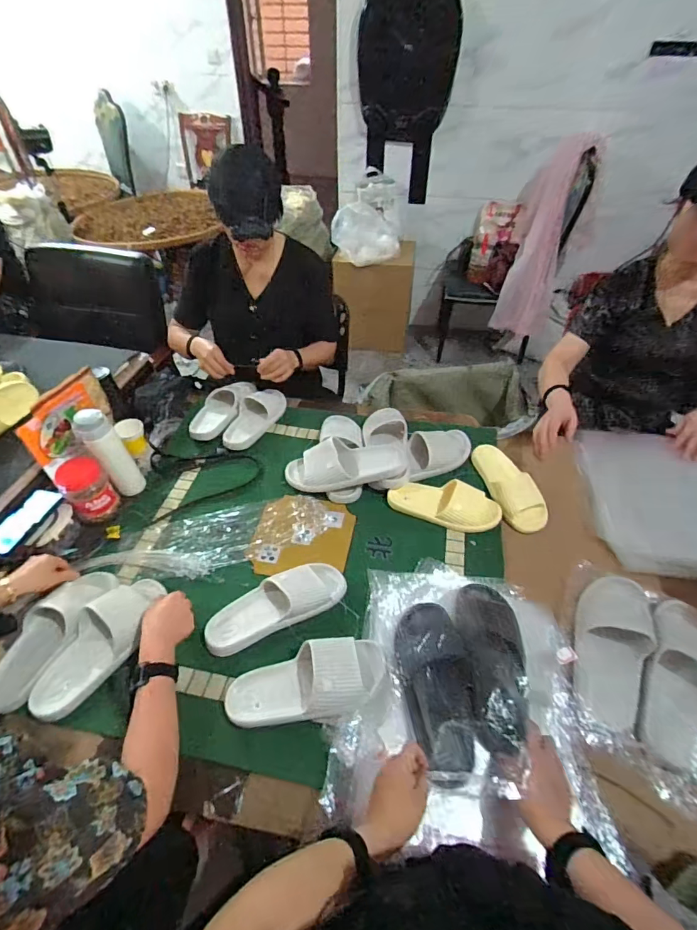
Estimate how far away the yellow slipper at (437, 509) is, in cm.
98.8
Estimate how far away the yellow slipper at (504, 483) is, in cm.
103.4
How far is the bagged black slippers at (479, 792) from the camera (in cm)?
69.2
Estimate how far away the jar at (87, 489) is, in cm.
98.6
